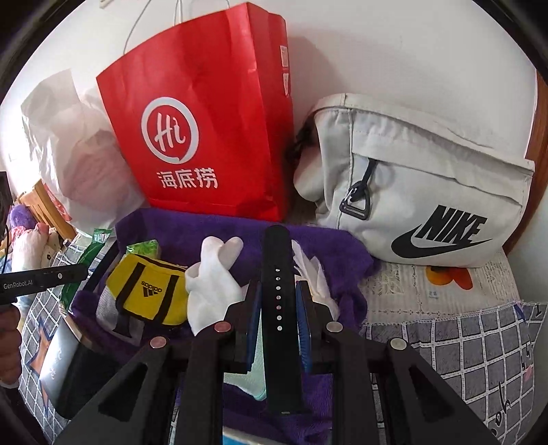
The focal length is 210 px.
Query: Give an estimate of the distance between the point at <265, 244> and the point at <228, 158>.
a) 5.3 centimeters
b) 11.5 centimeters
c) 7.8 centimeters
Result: b) 11.5 centimeters
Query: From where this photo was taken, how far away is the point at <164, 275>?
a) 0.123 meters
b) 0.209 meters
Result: b) 0.209 meters
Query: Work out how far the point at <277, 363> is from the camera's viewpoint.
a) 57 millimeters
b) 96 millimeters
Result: b) 96 millimeters
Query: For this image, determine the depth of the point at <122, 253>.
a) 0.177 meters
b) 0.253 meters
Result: b) 0.253 meters
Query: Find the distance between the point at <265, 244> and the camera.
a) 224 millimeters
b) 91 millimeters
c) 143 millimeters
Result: c) 143 millimeters
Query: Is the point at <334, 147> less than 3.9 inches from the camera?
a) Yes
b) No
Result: b) No
